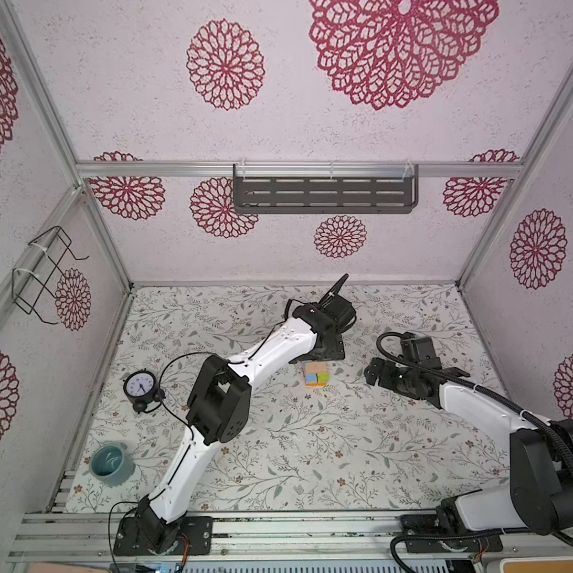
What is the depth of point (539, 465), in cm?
44.5
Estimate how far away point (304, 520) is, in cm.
78.5
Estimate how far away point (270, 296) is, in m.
1.213
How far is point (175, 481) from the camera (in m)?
0.622
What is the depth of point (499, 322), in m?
1.096
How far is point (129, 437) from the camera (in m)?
0.894
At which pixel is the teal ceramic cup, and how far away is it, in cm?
(109, 462), 84.2 cm
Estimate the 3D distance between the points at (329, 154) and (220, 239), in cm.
42.4
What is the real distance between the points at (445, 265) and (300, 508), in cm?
92.5
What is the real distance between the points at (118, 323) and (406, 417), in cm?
94.2
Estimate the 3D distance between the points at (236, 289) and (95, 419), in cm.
57.9
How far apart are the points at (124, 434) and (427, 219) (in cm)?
106.1
